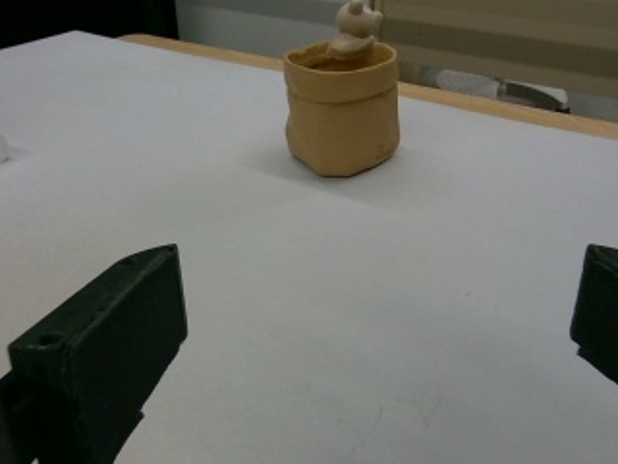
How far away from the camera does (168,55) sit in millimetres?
533

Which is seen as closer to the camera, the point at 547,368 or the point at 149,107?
the point at 547,368

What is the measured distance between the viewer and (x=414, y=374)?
174 millimetres

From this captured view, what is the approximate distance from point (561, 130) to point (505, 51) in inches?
41.78

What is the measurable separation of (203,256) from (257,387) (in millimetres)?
90

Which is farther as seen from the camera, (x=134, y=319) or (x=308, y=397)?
(x=308, y=397)

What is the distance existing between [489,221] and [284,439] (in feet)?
0.578

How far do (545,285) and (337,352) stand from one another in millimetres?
117

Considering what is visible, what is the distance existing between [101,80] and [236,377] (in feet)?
1.351

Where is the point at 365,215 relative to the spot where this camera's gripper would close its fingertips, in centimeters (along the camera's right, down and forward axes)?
(1.9, -1.7, 15.0)

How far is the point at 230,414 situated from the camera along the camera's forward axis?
164mm

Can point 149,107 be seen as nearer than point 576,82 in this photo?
Yes

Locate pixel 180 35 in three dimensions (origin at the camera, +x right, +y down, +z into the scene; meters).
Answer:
(-0.517, -0.797, 1.737)

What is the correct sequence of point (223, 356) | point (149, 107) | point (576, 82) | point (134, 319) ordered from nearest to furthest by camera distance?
point (134, 319) → point (223, 356) → point (149, 107) → point (576, 82)

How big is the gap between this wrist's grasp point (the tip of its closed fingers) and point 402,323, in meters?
0.095

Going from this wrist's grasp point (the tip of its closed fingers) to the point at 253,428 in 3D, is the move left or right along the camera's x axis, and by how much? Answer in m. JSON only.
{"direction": "left", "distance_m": 0.037}

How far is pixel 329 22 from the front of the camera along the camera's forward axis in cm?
143.3

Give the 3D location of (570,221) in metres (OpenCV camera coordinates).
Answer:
(0.164, -0.007, 0.250)

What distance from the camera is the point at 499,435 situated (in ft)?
0.498

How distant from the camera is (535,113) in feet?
1.364

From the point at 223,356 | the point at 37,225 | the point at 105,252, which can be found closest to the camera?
the point at 223,356

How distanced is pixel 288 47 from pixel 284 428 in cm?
159.0

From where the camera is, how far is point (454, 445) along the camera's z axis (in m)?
0.150

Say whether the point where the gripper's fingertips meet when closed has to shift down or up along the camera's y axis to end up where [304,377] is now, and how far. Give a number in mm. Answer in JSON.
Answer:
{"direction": "down", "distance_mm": 54}

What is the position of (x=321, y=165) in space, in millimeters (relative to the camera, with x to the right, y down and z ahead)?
(9, -46, 289)

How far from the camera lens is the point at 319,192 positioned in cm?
28.4

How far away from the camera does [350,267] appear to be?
0.226 m
